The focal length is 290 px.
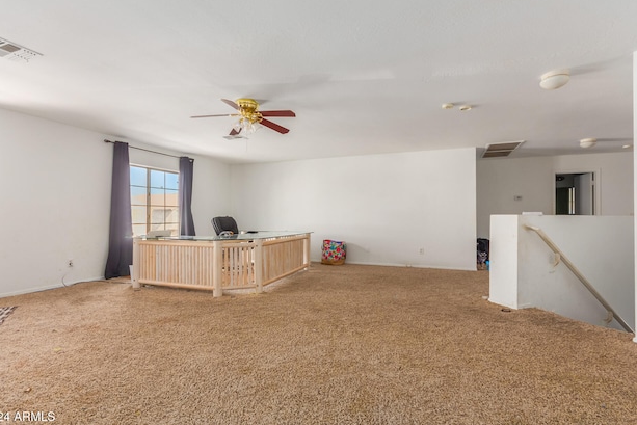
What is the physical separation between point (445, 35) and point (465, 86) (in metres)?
0.99

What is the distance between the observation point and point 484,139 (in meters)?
4.82

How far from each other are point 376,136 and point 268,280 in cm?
277

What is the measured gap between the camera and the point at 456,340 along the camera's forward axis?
90.6 inches

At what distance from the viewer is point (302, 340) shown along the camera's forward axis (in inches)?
90.3

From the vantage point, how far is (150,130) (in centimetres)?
431

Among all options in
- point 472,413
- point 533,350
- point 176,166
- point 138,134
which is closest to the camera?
point 472,413

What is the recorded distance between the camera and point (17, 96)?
3051mm

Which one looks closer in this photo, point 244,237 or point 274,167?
point 244,237

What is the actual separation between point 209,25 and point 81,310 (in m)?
3.07

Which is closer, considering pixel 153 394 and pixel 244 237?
pixel 153 394

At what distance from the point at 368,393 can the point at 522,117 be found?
152 inches

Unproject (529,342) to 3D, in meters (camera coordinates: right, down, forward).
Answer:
(1.62, 1.00, 2.27)

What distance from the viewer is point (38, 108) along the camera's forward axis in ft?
11.2

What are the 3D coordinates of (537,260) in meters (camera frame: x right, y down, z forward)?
(2.36, 0.52, 3.19)

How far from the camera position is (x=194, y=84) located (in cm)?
280

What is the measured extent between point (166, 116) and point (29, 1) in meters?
2.04

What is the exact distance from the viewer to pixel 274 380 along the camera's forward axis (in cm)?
172

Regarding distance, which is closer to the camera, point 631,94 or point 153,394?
point 153,394

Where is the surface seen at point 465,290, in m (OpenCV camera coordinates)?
(1.94, 1.03, 3.90)

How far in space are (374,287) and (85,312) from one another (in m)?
3.35

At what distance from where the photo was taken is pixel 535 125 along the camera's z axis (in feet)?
13.3

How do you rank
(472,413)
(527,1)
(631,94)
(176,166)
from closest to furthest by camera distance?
(472,413), (527,1), (631,94), (176,166)
